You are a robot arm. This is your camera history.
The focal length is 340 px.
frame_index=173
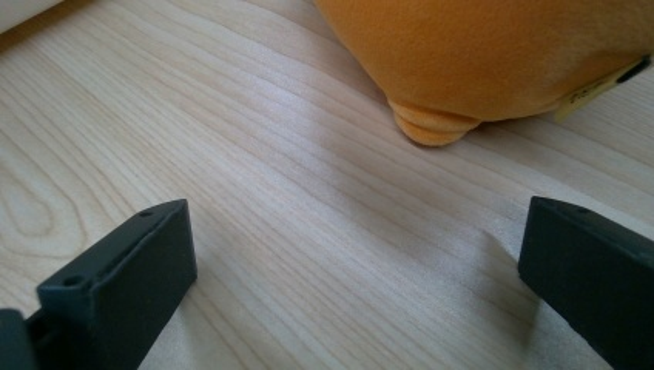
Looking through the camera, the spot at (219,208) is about 10.8 centimetres away.
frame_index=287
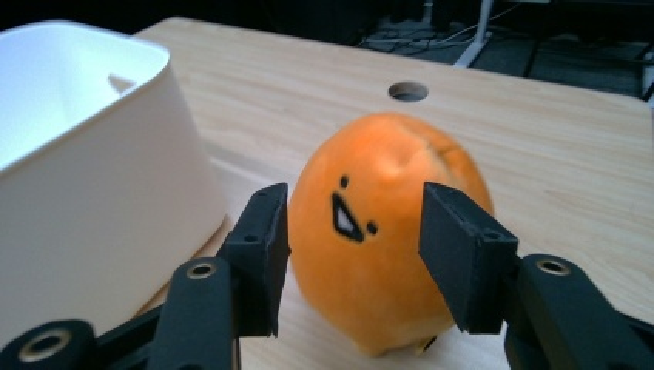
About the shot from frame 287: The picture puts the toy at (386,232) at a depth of 13.3 centimetres.
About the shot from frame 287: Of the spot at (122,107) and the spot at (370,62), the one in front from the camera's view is the spot at (122,107).
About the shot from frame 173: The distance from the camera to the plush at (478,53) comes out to 7.5 centimetres.
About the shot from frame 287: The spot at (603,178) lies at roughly 30.4 centimetres from the camera.
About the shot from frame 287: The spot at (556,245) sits 26.2 centimetres from the camera.
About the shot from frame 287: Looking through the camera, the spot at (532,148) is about 33.8 centimetres away.
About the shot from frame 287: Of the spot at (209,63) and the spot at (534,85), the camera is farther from the spot at (209,63).
